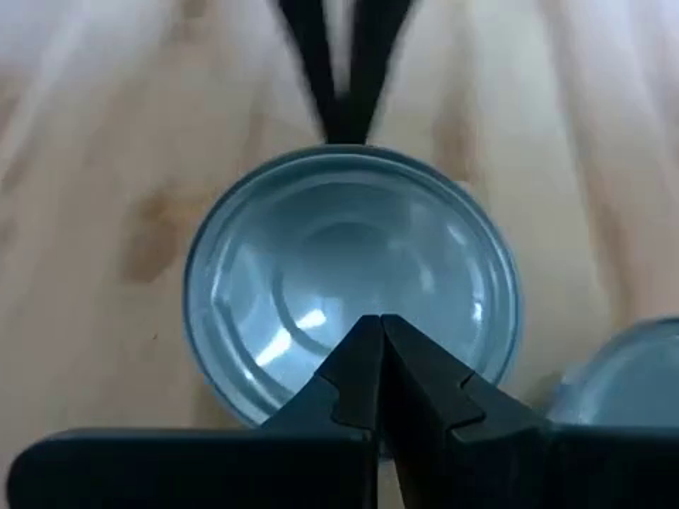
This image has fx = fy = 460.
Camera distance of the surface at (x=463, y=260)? Maybe 4.9 in.
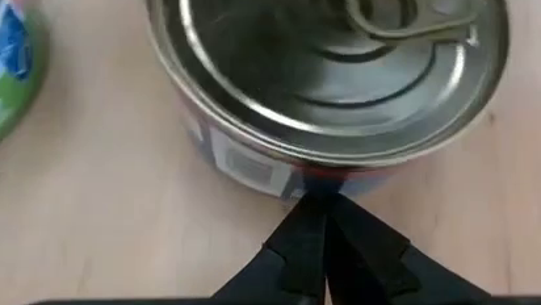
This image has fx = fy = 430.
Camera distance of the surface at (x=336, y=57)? Maybe 3.6 in.
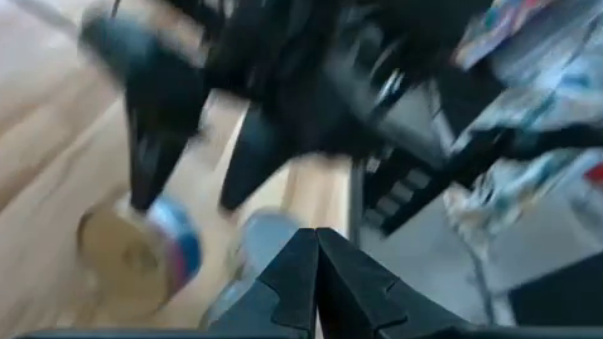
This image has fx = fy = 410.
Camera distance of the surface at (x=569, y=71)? Maybe 102.2 in.
